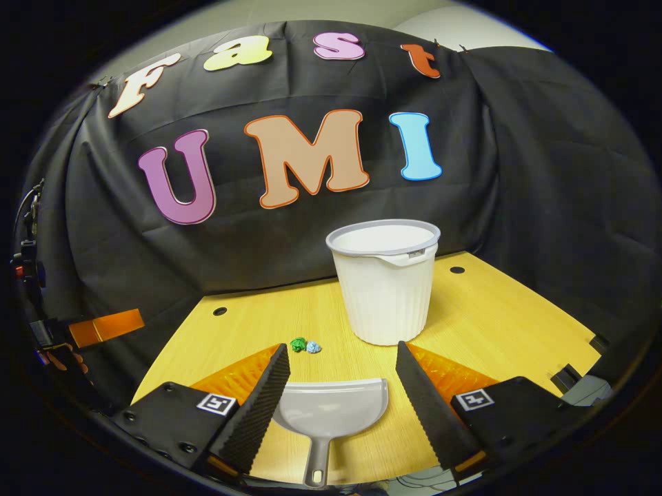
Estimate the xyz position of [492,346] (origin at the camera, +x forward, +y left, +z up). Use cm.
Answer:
(33.1, -34.1, -23.9)

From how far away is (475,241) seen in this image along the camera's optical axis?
2.641 feet

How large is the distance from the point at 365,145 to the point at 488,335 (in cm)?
67.9

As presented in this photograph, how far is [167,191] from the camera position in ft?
1.724

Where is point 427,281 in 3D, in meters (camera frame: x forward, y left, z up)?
(0.377, -0.178, -0.070)

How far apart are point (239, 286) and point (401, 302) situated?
60.5cm

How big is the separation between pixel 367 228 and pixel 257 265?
41.2 cm

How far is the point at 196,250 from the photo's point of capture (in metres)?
0.652

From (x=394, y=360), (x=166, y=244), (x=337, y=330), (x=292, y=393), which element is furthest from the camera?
(x=166, y=244)

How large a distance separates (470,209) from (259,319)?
88.3cm

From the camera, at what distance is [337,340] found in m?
0.478

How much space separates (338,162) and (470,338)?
2.085 ft

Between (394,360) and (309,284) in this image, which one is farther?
(309,284)

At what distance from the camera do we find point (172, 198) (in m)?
0.541

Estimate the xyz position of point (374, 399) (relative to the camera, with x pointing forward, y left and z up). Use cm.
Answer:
(29.0, -7.2, -29.6)

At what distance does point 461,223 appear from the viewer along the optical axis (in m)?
0.757

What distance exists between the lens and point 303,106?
519 millimetres

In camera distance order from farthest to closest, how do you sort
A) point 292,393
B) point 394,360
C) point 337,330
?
point 337,330
point 394,360
point 292,393

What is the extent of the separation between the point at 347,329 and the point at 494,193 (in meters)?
0.849

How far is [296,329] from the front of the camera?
0.545 metres

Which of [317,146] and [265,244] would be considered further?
[265,244]

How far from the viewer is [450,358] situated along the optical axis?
13.43 inches
